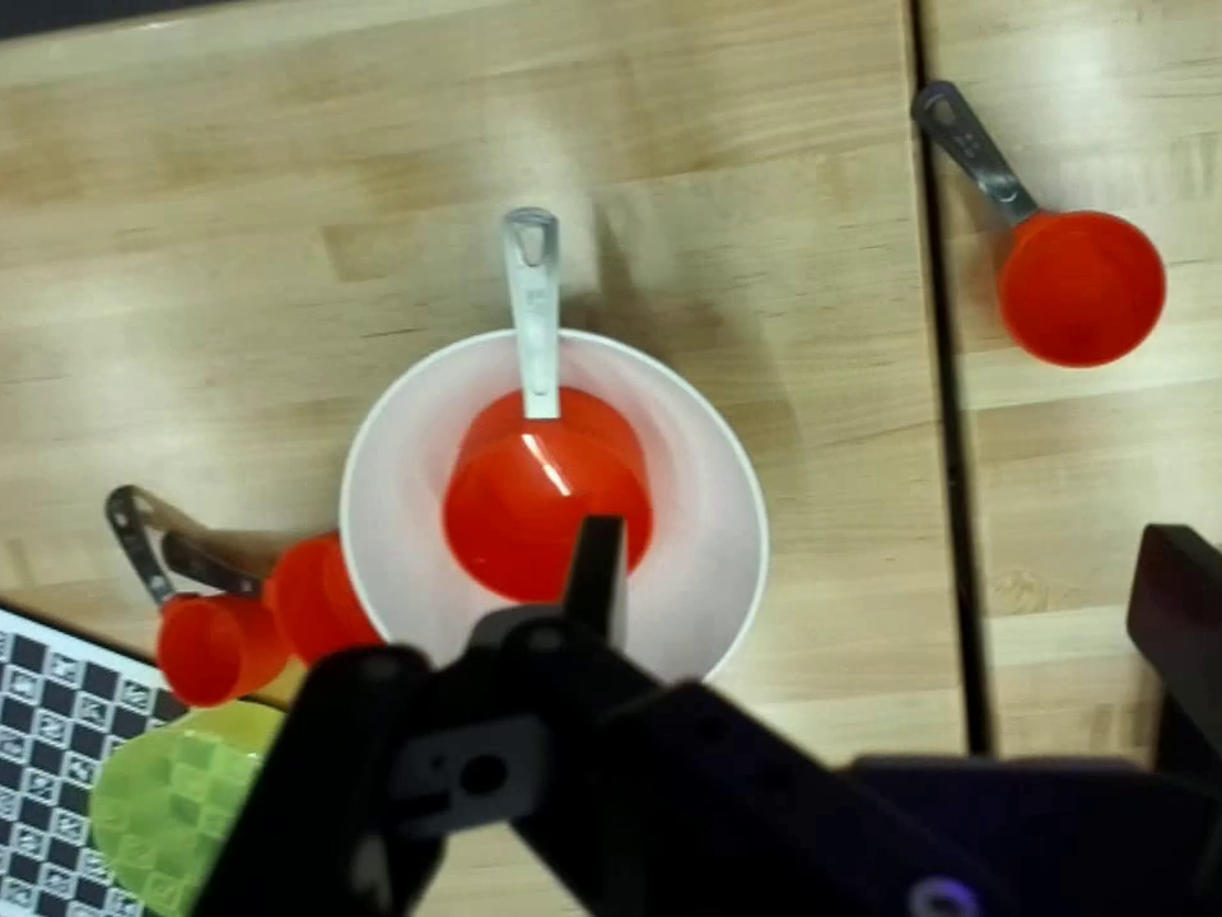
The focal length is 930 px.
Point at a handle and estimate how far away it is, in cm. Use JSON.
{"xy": [530, 224], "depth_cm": 33.6}
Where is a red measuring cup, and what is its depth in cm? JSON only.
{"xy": [1085, 271], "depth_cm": 37.4}
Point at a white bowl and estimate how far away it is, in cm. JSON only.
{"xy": [699, 575], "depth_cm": 41.6}
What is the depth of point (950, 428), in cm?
44.3
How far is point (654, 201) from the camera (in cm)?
41.0
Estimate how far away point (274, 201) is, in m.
0.418
